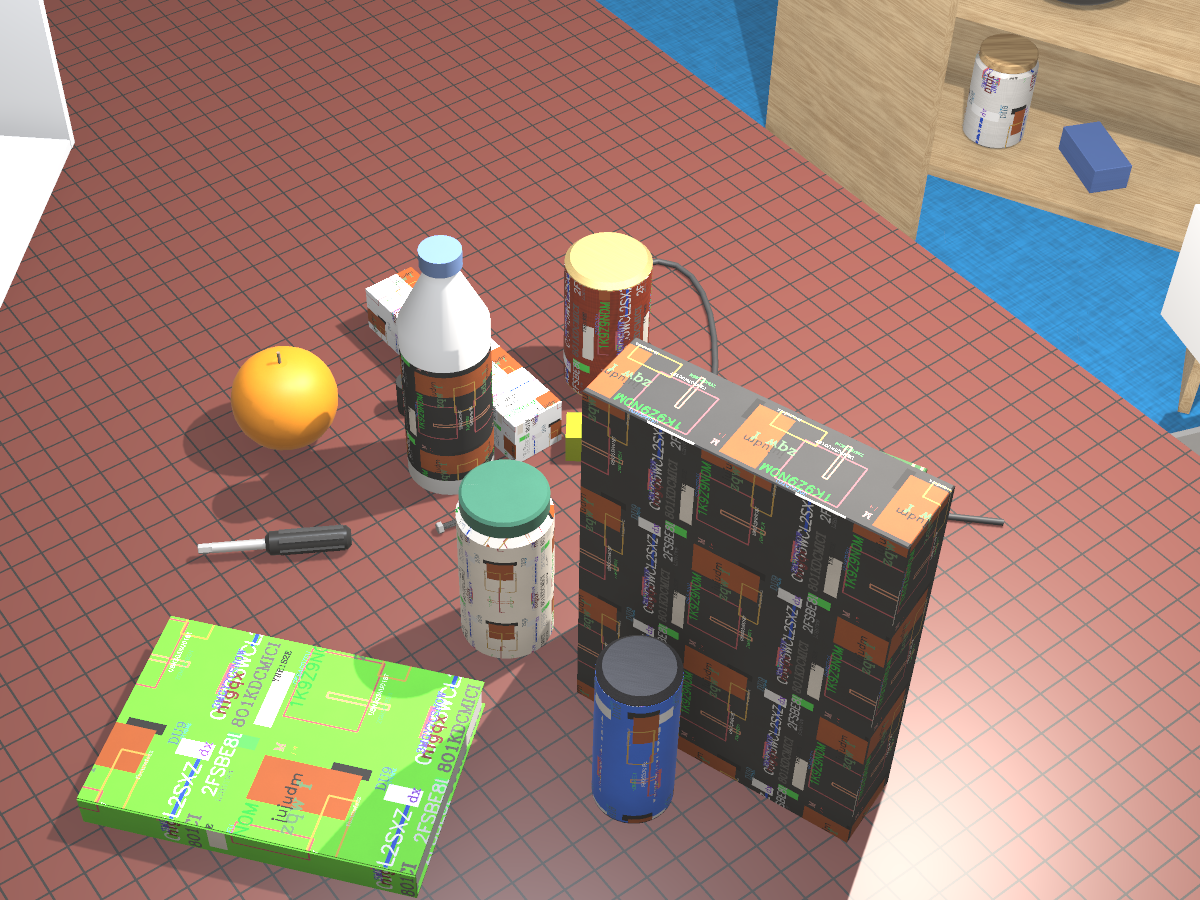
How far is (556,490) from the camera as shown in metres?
1.404

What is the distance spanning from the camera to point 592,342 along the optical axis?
1.423 metres

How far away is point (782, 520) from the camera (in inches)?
40.87

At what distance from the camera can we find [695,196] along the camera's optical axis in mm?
1650

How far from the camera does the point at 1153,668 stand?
1300 mm

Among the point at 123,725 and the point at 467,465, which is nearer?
the point at 123,725

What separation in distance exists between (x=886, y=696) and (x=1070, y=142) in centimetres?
171.9

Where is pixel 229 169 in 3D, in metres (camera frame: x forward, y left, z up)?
(1.664, 0.327, 0.247)

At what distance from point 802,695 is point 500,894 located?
227 mm

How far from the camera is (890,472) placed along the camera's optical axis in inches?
40.56

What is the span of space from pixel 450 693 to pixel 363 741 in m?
0.066

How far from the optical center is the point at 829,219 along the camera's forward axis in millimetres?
1632

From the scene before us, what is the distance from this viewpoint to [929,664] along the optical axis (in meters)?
1.298

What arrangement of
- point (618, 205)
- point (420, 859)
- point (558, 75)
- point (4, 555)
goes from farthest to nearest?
point (558, 75)
point (618, 205)
point (4, 555)
point (420, 859)

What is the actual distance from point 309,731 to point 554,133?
2.277 feet

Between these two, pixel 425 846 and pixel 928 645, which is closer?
pixel 425 846

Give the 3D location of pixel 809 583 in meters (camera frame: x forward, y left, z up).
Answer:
(1.058, -0.118, -0.075)

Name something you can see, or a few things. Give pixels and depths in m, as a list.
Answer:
- jar [505, 558]: 1.212 m
- screwdriver [289, 541]: 1.342 m
